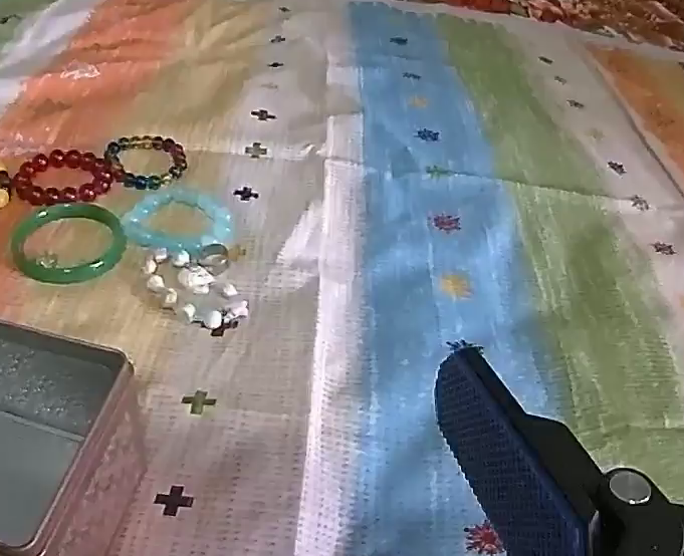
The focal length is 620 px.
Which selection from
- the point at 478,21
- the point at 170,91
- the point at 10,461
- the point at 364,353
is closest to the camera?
the point at 10,461

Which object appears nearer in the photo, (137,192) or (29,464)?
(29,464)

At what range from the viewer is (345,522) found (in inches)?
10.34

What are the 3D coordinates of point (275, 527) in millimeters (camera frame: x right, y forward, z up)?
(-23, 246, -106)

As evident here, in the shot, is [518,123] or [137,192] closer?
[137,192]

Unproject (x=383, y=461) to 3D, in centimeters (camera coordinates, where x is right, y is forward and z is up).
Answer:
(2.2, 28.9, -8.8)

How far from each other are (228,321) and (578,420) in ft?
0.669

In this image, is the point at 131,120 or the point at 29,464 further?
the point at 131,120

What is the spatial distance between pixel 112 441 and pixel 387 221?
26.6cm

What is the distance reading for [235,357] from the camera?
1.054 ft

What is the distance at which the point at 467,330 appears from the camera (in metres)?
0.364

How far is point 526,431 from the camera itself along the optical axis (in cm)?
9.4

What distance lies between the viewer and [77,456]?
0.181 meters

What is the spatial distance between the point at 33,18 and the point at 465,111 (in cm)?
50.6

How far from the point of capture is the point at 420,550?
254mm

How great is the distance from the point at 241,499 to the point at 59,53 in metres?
0.525

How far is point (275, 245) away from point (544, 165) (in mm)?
266

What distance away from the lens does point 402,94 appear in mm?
572

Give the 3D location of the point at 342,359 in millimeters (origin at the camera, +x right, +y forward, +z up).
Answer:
(1, 331, -44)

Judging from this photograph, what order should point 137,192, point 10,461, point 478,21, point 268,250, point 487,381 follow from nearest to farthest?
point 487,381
point 10,461
point 268,250
point 137,192
point 478,21

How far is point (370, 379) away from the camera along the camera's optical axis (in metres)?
0.323

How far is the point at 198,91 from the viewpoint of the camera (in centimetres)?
53.6

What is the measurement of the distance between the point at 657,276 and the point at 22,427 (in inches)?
16.80
